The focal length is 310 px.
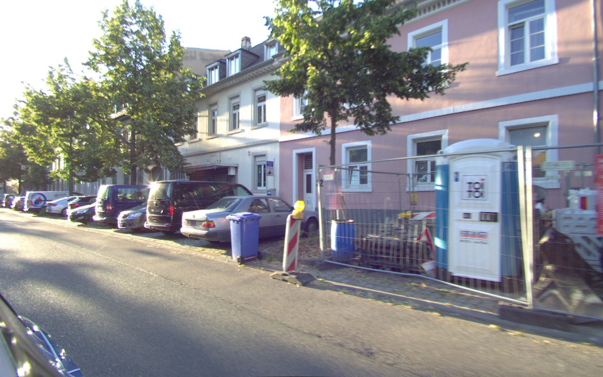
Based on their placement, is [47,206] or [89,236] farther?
[47,206]

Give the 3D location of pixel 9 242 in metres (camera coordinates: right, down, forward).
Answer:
(-9.41, 1.74, 10.26)

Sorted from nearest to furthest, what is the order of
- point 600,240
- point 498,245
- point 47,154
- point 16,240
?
point 498,245
point 600,240
point 16,240
point 47,154

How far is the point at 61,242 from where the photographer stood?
10.3 metres

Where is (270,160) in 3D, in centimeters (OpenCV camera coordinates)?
(-139, -139, 1679)

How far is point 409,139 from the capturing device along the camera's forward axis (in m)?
11.8

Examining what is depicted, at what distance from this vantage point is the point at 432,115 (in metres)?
11.3

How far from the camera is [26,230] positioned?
14.4 metres

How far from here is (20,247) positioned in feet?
30.1

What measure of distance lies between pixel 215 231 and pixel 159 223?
3110 millimetres

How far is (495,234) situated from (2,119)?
59.5 metres

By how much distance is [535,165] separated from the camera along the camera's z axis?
3.57 m

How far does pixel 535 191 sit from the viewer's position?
357cm

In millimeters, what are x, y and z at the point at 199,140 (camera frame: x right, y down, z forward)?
(-6706, -3145, 21620)

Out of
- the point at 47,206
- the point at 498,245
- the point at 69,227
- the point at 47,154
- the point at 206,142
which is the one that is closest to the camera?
the point at 498,245

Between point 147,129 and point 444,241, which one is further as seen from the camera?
point 147,129

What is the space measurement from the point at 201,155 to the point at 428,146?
47.4 feet

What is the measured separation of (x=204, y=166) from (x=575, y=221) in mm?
19300

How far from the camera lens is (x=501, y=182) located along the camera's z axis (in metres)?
4.76

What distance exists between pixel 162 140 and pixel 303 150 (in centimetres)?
741

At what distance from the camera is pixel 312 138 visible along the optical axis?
15017 millimetres

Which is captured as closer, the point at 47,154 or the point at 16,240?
the point at 16,240

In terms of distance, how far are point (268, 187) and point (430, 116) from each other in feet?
29.1
